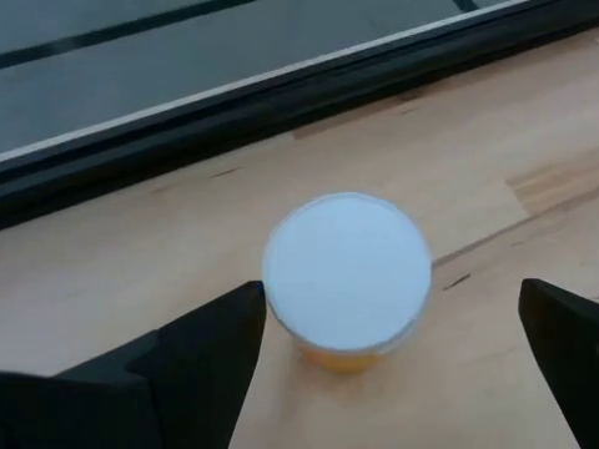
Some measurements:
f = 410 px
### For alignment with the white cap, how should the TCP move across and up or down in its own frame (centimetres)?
Go 1.3 centimetres to the left and 0.6 centimetres up.

